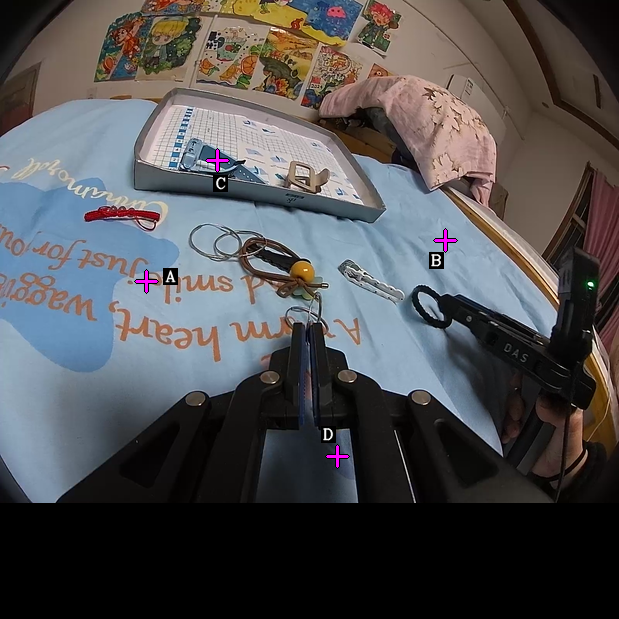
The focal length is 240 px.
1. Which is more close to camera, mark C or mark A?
mark A
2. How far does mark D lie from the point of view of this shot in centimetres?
8.4 cm
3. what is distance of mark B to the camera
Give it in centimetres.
33.4 cm
